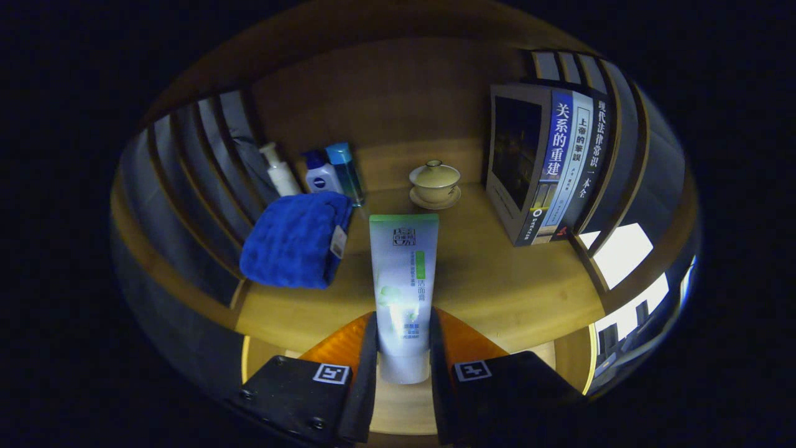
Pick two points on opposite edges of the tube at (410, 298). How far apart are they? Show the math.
True size ≈ 3.4 cm
Opposite edges: (375, 298), (431, 298)
Apparent size = 431 - 375 = 56 px
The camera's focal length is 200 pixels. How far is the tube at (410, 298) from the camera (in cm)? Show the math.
Depth = focal length · true size / apparent size = 200 · 3.4 / 56 = 12.1 cm
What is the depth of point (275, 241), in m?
0.289
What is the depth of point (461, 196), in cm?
42.4
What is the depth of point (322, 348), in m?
0.087
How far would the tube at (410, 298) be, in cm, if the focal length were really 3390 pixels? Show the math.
Depth = focal length · true size / apparent size = 3390 · 3.4 / 56 = 205.8 cm
